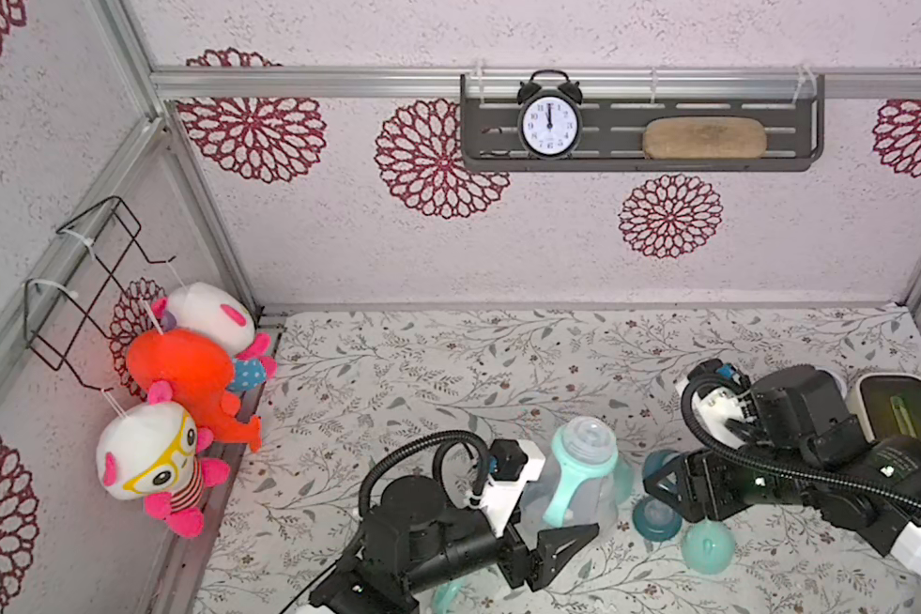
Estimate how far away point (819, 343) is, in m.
1.192
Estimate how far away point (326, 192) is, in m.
1.100
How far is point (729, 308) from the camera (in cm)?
124.9
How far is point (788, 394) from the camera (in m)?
0.576
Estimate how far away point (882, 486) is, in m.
0.511
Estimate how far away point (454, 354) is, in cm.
117.3
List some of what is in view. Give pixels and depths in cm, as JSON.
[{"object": "orange plush toy", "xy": [193, 363], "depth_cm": 90.8}, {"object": "white plush red striped outfit", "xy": [153, 449], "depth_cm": 82.3}, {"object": "wooden brush", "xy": [663, 138], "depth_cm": 92.2}, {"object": "black wire basket", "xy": [71, 314], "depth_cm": 77.1}, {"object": "black alarm clock", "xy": [550, 116], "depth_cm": 91.2}, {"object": "white plush blue polka-dot outfit", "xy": [208, 312], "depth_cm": 95.5}]
